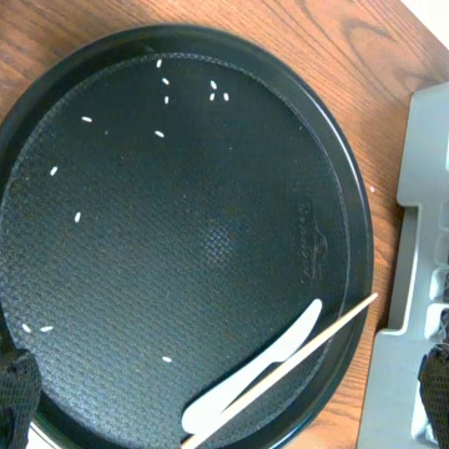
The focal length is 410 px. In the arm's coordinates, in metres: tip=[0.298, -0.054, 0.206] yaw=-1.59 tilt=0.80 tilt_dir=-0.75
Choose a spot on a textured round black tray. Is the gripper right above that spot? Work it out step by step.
Textured round black tray: at (168, 220)
Going straight down, the gripper lands at: (48, 302)
Gap right in the image: about 0.085 m
Gap up in the image: about 0.061 m
Image right, in the arm's axes = (cos(yaw), sin(yaw)) = (cos(-1.59), sin(-1.59)) = (-0.019, -1.000)
Image up, in the arm's axes = (-sin(yaw), cos(yaw)) = (1.000, -0.019)
Move = gap right * image right + gap up * image up = 0.085 * (-0.019, -1.000) + 0.061 * (1.000, -0.019) = (0.059, -0.086) m
Goal = tip + move = (0.298, -0.054) + (0.059, -0.086) = (0.357, -0.140) m
Distance to move = sqrt(0.059^2 + (-0.086)^2) = 0.104 m
Lined up (within 0.02 m)? 0.104 >= 0.02, so no
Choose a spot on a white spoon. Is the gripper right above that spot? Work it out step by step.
White spoon: at (210, 404)
Going straight down, the gripper lands at: (48, 302)
Gap right in the image: about 0.124 m
Gap up in the image: about -0.086 m
Image right, in the arm's axes = (cos(yaw), sin(yaw)) = (cos(-1.59), sin(-1.59)) = (-0.019, -1.000)
Image up, in the arm's axes = (-sin(yaw), cos(yaw)) = (1.000, -0.019)
Move = gap right * image right + gap up * image up = 0.124 * (-0.019, -1.000) + (-0.086) * (1.000, -0.019) = (-0.088, -0.122) m
Goal = tip + move = (0.298, -0.054) + (-0.088, -0.122) = (0.210, -0.176) m
Distance to move = sqrt((-0.088)^2 + (-0.122)^2) = 0.150 m
Lined up (within 0.02 m)? 0.150 >= 0.02, so no
